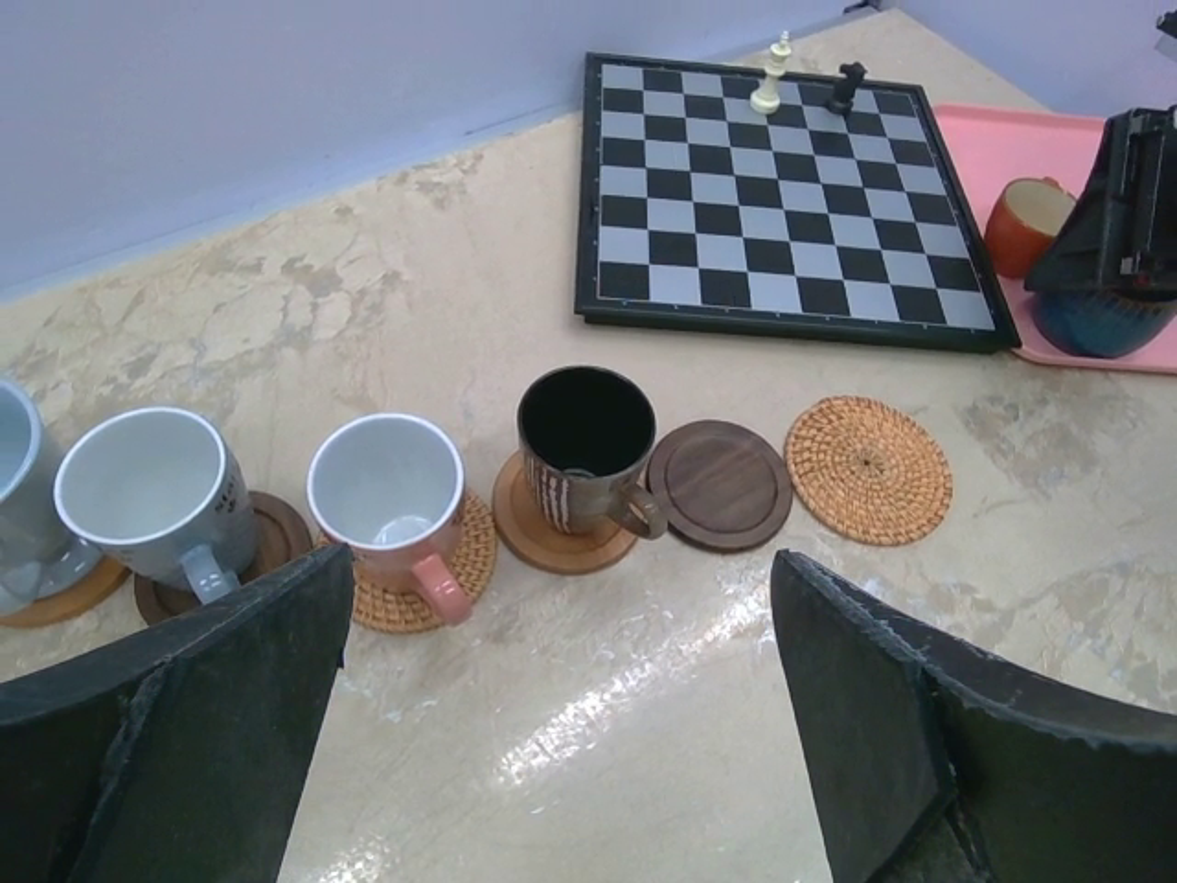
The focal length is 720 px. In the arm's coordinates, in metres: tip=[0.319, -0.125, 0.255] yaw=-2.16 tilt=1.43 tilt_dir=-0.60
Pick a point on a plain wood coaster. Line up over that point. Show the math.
Plain wood coaster: at (537, 543)
Spot straight below the gripper: (550, 770)
Error right in the image: about -0.011 m
Error up in the image: about 0.117 m
Image right, in the arm's axes = (cos(yaw), sin(yaw)) = (cos(-2.16), sin(-2.16)) = (-0.556, -0.831)
Image up, in the arm's axes = (-sin(yaw), cos(yaw)) = (0.831, -0.556)
Move = error right * image right + error up * image up = -0.011 * (-0.556, -0.831) + 0.117 * (0.831, -0.556) = (0.103, -0.056) m
Target = tip + move = (0.319, -0.125) + (0.103, -0.056) = (0.422, -0.181) m
Length of the move = sqrt(0.103^2 + (-0.056)^2) = 0.117 m
Lined up before moving (within 0.02 m)? 0.117 >= 0.02, so no
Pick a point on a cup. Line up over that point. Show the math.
Cup: at (149, 488)
Spot straight below the gripper: (550, 770)
Error right in the image: about -0.197 m
Error up in the image: about 0.113 m
Image right, in the arm's axes = (cos(yaw), sin(yaw)) = (cos(-2.16), sin(-2.16)) = (-0.556, -0.831)
Image up, in the arm's axes = (-sin(yaw), cos(yaw)) = (0.831, -0.556)
Move = error right * image right + error up * image up = -0.197 * (-0.556, -0.831) + 0.113 * (0.831, -0.556) = (0.203, 0.101) m
Target = tip + move = (0.319, -0.125) + (0.203, 0.101) = (0.522, -0.024) m
Length of the move = sqrt(0.203^2 + 0.101^2) = 0.227 m
Lined up before moving (within 0.02 m)? 0.227 >= 0.02, so no
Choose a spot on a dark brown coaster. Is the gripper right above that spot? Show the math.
Dark brown coaster: at (721, 486)
Spot straight below the gripper: (550, 770)
Error right in the image: about 0.099 m
Error up in the image: about 0.158 m
Image right, in the arm's axes = (cos(yaw), sin(yaw)) = (cos(-2.16), sin(-2.16)) = (-0.556, -0.831)
Image up, in the arm's axes = (-sin(yaw), cos(yaw)) = (0.831, -0.556)
Move = error right * image right + error up * image up = 0.099 * (-0.556, -0.831) + 0.158 * (0.831, -0.556) = (0.076, -0.170) m
Target = tip + move = (0.319, -0.125) + (0.076, -0.170) = (0.395, -0.295) m
Length of the move = sqrt(0.076^2 + (-0.170)^2) = 0.186 m
Lined up (within 0.02 m)? 0.186 >= 0.02, so no
